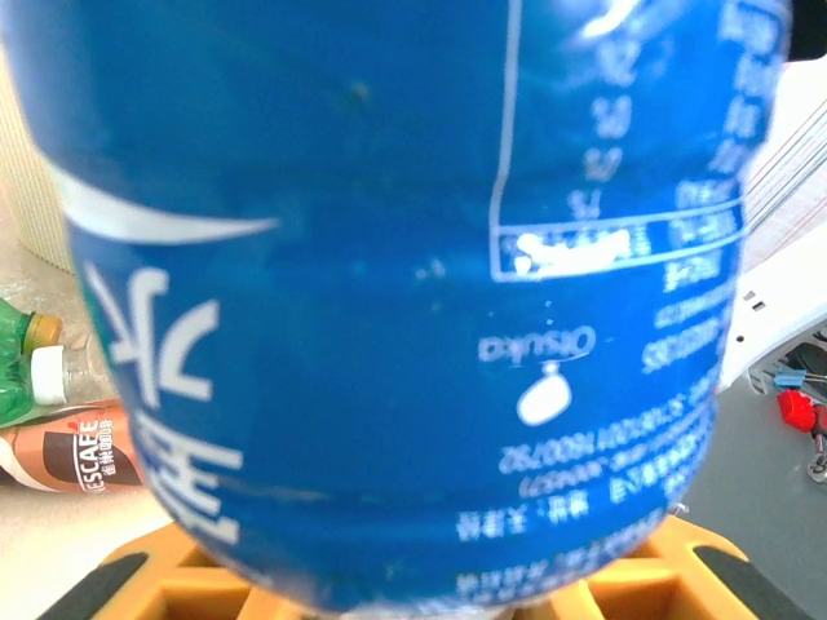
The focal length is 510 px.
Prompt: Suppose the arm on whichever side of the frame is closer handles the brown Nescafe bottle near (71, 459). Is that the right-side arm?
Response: no

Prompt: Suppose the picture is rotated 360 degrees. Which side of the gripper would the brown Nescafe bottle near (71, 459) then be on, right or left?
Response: left

